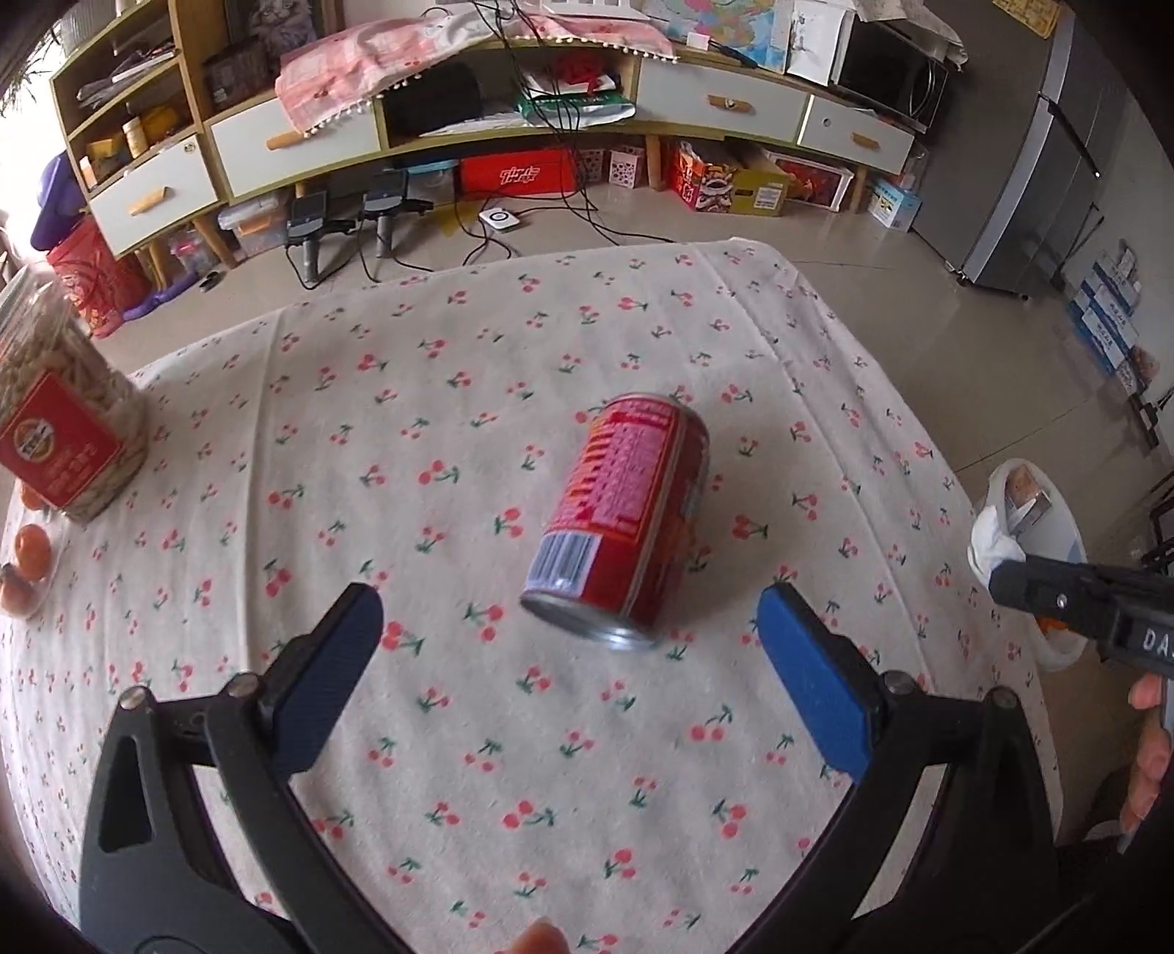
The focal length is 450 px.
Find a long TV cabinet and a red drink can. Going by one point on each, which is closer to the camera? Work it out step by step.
Long TV cabinet: at (514, 133), depth ≈ 76.8 cm
Red drink can: at (624, 518), depth ≈ 14.0 cm
Comparison: 14.0 < 76.8
Answer: red drink can
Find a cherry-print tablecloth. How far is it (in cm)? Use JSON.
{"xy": [441, 412], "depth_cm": 21.8}
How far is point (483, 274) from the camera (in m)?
0.273
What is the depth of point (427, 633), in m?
0.165
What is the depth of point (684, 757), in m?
0.142
